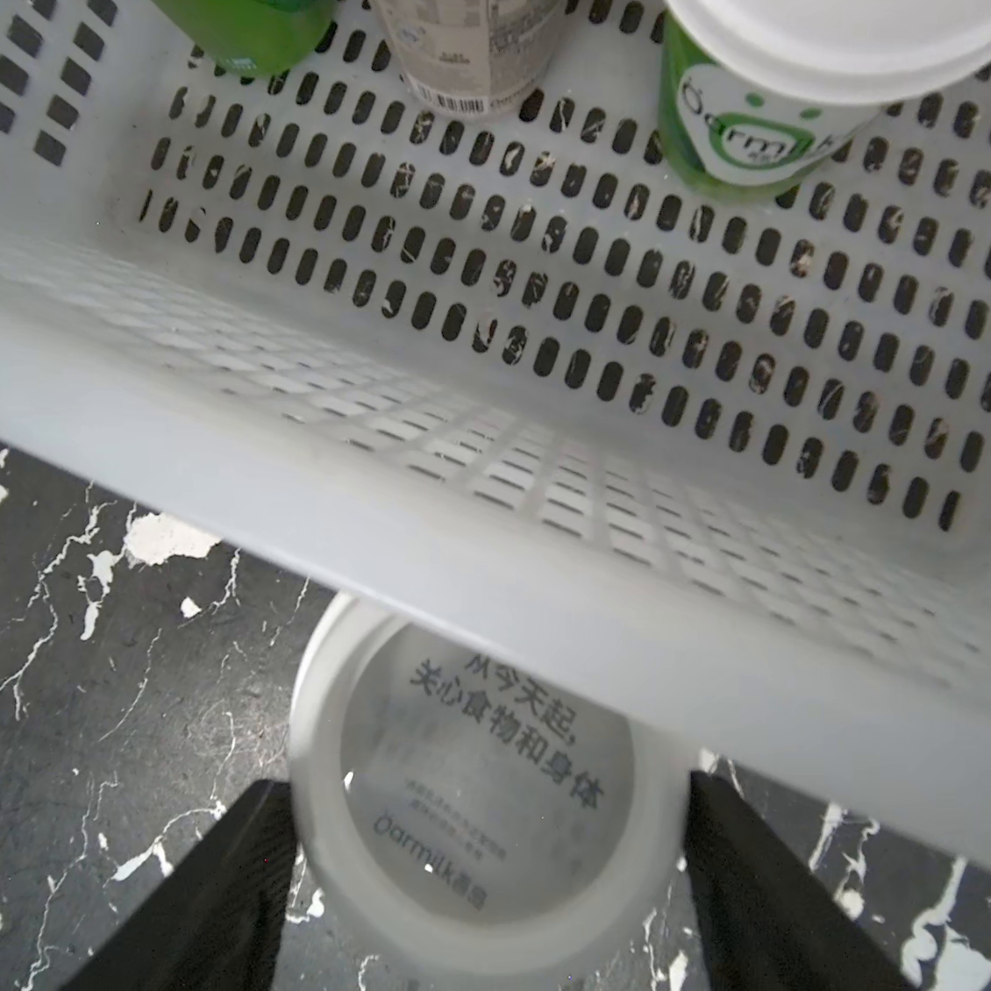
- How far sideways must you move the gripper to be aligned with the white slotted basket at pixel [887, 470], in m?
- right by 0.107 metres
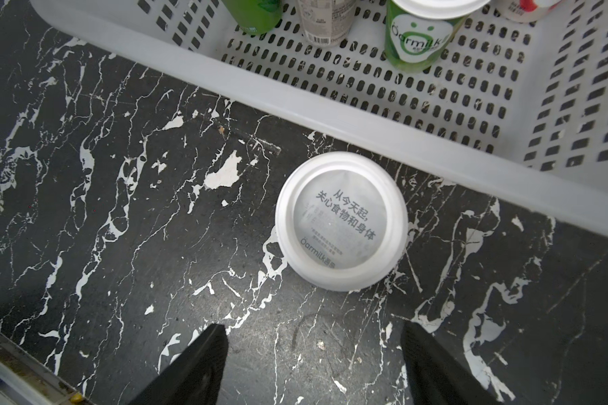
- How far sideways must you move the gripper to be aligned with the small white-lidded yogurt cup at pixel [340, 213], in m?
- right by 0.014 metres
